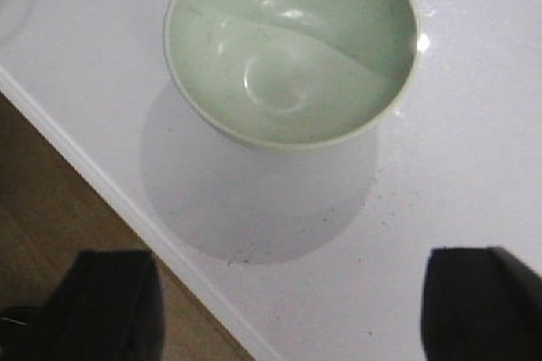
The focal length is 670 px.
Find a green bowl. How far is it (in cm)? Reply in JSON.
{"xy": [291, 27], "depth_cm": 39.6}
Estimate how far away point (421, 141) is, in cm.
38.9
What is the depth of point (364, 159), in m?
0.38
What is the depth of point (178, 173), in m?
0.38
